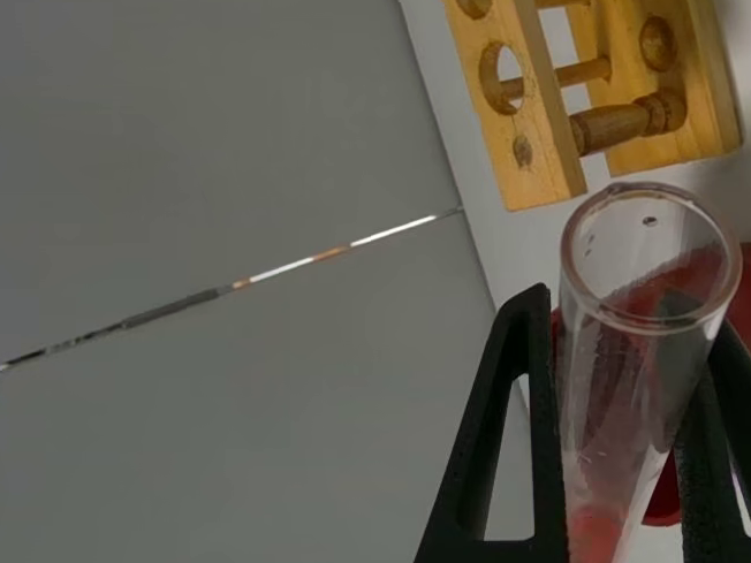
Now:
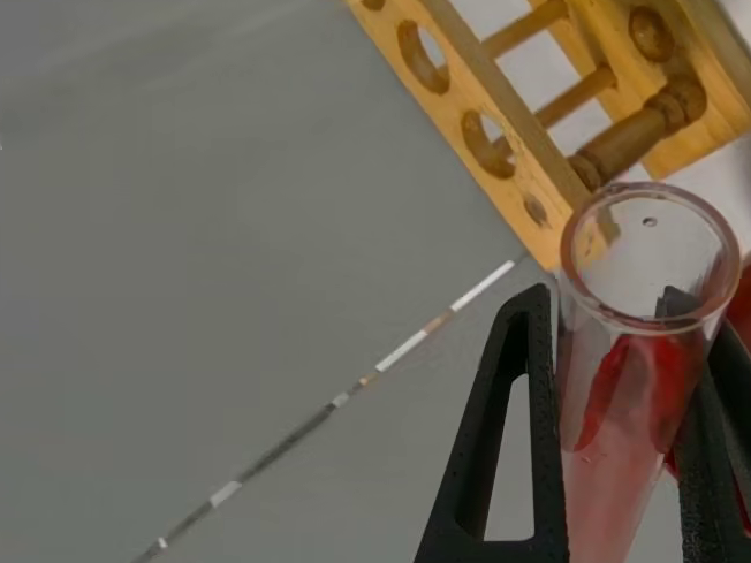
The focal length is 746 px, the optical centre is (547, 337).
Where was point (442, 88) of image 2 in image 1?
[477, 14]
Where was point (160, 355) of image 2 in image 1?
[65, 178]
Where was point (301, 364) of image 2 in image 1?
[208, 238]
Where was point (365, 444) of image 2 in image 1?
[246, 338]
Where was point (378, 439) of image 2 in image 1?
[260, 336]
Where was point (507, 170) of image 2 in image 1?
[507, 109]
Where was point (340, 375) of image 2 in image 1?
[243, 263]
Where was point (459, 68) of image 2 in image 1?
[504, 1]
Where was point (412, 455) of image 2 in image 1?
[289, 363]
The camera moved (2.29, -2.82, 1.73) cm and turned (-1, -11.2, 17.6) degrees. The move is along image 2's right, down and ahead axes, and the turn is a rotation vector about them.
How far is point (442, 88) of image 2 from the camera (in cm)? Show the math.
In image 1: (477, 14)
Lens distortion: small
Corrected for the turn = (477, 14) rotated by (1, 11.2, -17.6) degrees = (525, 17)
Parallax in x = 525 - 442 = 83 px
Pixels from centre = 525 - 547 = -22 px
Depth = (focal length × move right - pixels from centre × move ahead) / parallax = (746 × 2.29 - (-22) × 1.73) / 83 = (1708.34 - (-38.06)) / 83 = 1746.4 / 83 = 21.0 cm
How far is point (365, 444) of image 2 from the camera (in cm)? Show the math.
In image 1: (246, 338)
Lens distortion: small
Corrected for the turn = (246, 338) rotated by (1, 11.2, -17.6) degrees = (415, 390)
Parallax in y = 390 - 444 = -54 px
Pixels from centre = 390 - 337 = 53 px
Depth = (focal length × move down - pixels from centre × move ahead) / parallax = (746 × (-2.82) - 53 × 1.73) / (-54) = (-2103.72 - 91.69) / (-54) = -2195.41 / (-54) = 40.7 cm
